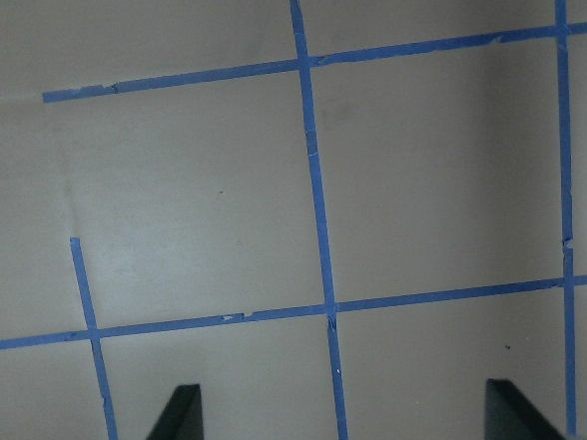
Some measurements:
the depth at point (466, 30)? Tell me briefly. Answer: That's 422 mm.
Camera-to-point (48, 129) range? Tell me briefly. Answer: Approximately 453 mm.
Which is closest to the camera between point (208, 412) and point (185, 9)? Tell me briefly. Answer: Looks like point (185, 9).
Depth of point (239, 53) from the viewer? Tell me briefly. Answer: Point (239, 53) sits about 434 mm away.
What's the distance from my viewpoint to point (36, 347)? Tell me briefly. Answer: About 491 mm from the camera.
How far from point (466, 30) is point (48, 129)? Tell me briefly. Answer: Estimated: 404 mm.
